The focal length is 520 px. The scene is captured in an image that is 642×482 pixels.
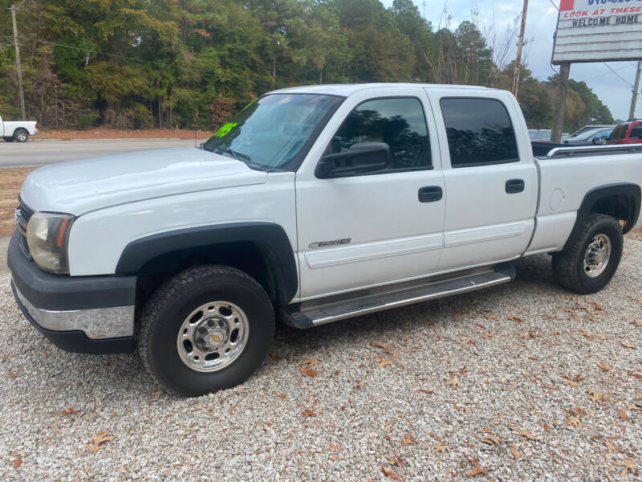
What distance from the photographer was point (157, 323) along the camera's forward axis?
3119 mm

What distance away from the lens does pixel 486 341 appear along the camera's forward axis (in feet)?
14.3

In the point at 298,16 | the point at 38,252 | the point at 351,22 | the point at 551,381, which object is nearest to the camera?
the point at 38,252

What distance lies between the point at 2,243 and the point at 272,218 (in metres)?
5.01

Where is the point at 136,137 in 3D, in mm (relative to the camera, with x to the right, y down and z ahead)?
(-13061, -7281, 36812)

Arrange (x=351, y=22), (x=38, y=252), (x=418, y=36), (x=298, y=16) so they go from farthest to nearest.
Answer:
1. (x=351, y=22)
2. (x=298, y=16)
3. (x=418, y=36)
4. (x=38, y=252)

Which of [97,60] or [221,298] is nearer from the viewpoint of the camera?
[221,298]

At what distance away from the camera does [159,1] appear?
42125 millimetres

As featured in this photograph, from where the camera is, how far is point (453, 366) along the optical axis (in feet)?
12.8

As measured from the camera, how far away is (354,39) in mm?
55969

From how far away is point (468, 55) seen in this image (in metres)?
15.4

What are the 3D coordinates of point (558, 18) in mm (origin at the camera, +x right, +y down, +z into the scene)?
(7409, -6909, 16234)

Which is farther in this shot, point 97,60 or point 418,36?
point 97,60

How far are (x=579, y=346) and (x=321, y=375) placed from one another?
2208 millimetres

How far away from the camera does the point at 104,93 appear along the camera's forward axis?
39.7m

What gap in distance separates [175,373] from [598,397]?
282 cm

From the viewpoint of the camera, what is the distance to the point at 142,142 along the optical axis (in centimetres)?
3027

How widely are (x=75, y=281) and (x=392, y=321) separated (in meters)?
2.76

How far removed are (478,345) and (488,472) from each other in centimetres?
156

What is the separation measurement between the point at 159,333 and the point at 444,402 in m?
1.89

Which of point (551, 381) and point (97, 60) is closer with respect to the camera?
point (551, 381)

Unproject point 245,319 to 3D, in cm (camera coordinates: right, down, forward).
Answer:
(-50, 52, 345)

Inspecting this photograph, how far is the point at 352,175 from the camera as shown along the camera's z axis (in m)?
3.58
